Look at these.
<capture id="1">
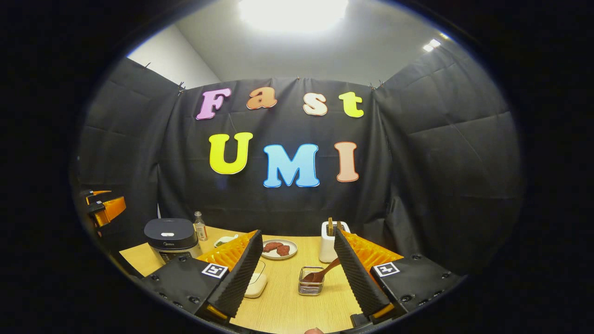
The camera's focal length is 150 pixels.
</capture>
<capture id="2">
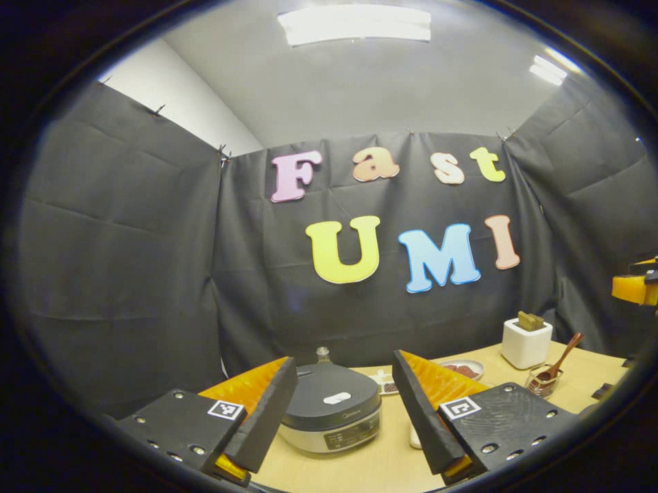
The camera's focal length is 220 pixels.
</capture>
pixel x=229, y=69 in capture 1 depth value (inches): 81.3
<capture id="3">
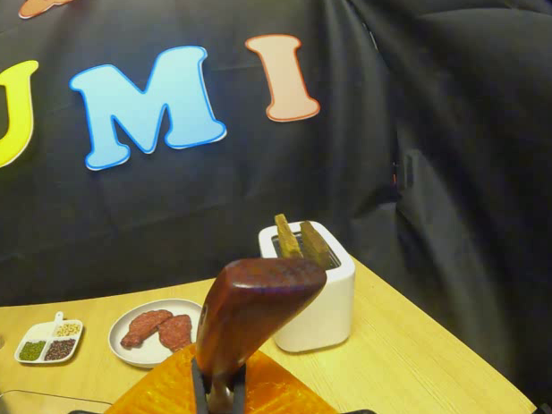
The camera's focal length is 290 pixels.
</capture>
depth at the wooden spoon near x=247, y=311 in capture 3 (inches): 2.9
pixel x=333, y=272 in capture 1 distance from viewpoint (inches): 17.5
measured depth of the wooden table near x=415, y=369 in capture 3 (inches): 12.7
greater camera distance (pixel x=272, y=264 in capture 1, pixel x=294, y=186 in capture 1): pixel x=294, y=186 in capture 1
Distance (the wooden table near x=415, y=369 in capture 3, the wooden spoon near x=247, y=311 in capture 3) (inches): 16.0
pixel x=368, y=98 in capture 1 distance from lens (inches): 45.7
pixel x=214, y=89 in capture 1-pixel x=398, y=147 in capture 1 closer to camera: pixel x=398, y=147 in capture 1
